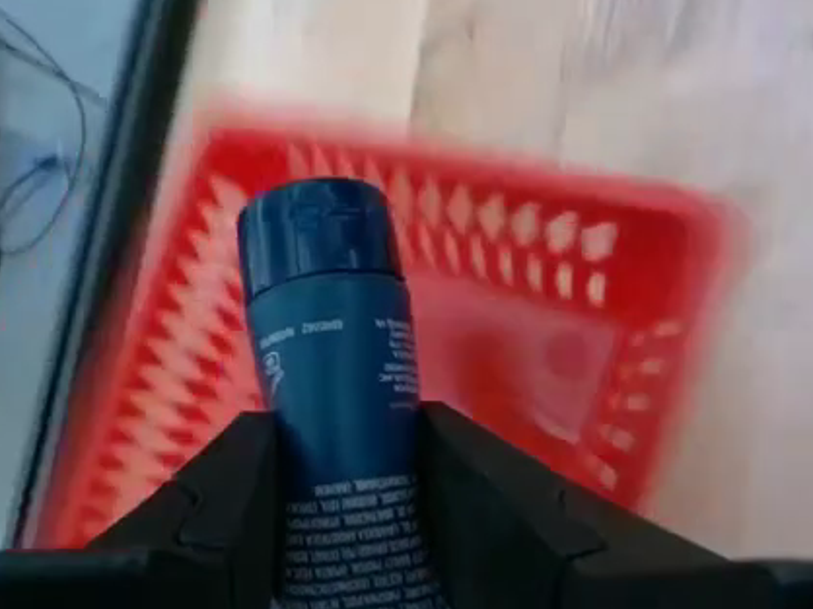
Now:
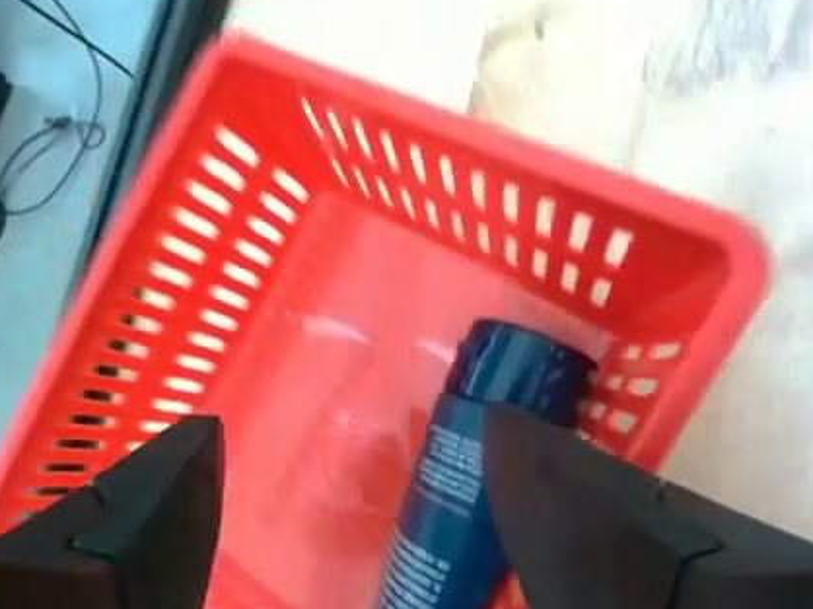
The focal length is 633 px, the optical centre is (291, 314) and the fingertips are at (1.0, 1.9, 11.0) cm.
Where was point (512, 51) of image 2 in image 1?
[449, 52]
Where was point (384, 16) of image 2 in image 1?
[332, 30]
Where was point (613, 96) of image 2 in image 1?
[538, 86]
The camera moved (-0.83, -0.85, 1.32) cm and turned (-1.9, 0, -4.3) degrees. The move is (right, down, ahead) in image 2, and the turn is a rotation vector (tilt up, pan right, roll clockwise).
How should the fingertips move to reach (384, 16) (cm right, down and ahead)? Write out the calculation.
Match in image 1: (332, 30)
Lens distortion: small
With the camera's turn undone = (332, 30) rotated by (1.9, 0, 4.3) degrees = (355, 8)
Disparity in x = 355 − 384 = -29 px
Pixels from centre = 355 − 291 = 64 px
Depth = (focal length × move right − pixels from centre × move ahead) / disparity = (633 × (-0.83) − 64 × 1.32) / (-29) = (-525.39 − 84.48) / (-29) = -609.87 / (-29) = 21.0 cm
Right of the camera = (x − centre x) × depth / focal length = (384 − 291) × 21.0 / 633 = 3.1 cm
Down from the camera = (y − centre y) × depth / focal length = (16 − 314) × 21.0 / 633 = -9.9 cm
Offset = (right, down, depth) − fingertips = (3.1, -9.9, 21.0) − (1.0, 1.9, 11.0) = (2.1, -11.8, 10.0) cm
If I closed now, would that point be between the fingertips? no
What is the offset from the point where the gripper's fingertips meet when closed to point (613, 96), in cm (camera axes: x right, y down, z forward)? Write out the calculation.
Match in image 1: (538, 86)
Lens distortion: small
With the camera's turn undone = (538, 86) rotated by (1.9, 0, 4.3) degrees = (558, 82)
Disparity in x = 558 − 613 = -55 px
Pixels from centre = 558 − 291 = 267 px
Depth = (focal length × move right − pixels from centre × move ahead) / disparity = (633 × (-0.83) − 267 × 1.32) / (-55) = (-525.39 − 352.44) / (-55) = -877.83 / (-55) = 16.0 cm
Right of the camera ≈ 8.3 cm
Down from the camera ≈ -5.6 cm
Offset = (right, down, depth) − fingertips = (8.3, -5.6, 16.0) − (1.0, 1.9, 11.0) = (7.3, -7.5, 5.0) cm
If I closed now, would that point be between the fingertips? no
